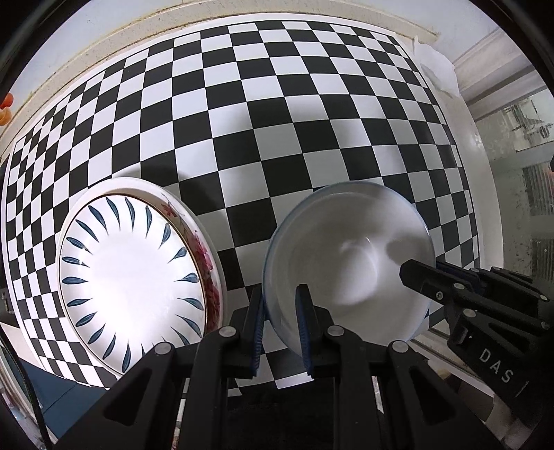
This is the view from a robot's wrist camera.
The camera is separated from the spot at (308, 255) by 5.9 inches.
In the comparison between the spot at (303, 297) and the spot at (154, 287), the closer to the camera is the spot at (303, 297).
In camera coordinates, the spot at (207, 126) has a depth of 7.5 inches.
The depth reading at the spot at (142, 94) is 7.1 inches.
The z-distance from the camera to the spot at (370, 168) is 8.2 inches.
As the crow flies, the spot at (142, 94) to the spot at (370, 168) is 11.5 inches.
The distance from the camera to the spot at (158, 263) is 6.4 inches.
